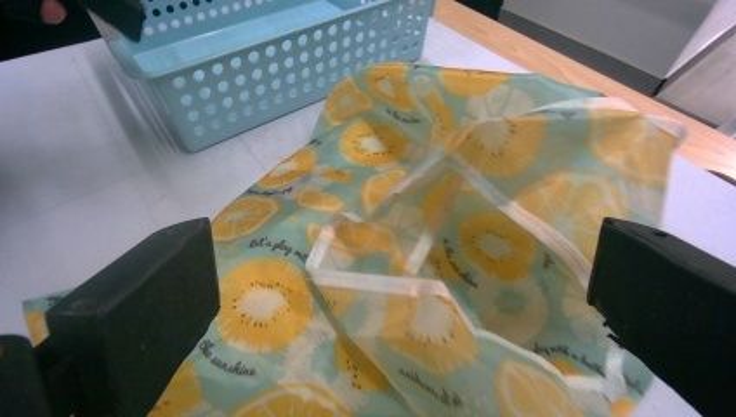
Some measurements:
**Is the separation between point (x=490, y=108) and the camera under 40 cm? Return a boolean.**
true

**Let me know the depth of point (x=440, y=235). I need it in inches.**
8.3 in

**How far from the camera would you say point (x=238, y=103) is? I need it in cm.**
31.6 cm

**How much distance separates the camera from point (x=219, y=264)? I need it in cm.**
18.6 cm

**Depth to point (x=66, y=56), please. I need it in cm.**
41.6 cm

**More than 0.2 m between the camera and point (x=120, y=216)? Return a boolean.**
true

